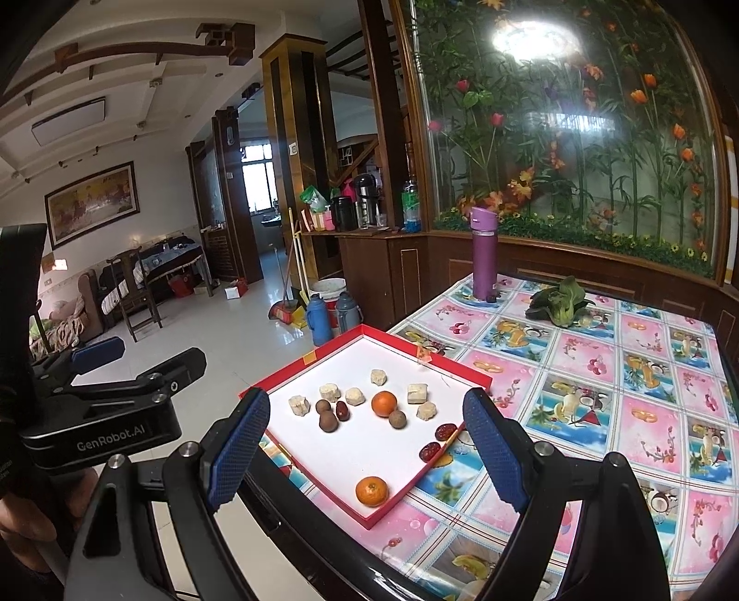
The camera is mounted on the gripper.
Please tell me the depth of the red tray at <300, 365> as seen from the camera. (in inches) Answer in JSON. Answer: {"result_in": 16.9}
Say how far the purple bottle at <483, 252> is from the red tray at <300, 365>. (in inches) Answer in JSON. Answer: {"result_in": 18.0}
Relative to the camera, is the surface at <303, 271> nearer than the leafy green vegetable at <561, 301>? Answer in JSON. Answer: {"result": false}
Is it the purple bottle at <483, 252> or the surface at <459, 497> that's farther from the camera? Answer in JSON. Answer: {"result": "purple bottle at <483, 252>"}
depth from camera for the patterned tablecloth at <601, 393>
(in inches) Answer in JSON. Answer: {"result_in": 11.9}
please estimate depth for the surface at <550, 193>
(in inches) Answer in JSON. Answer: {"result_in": 42.2}
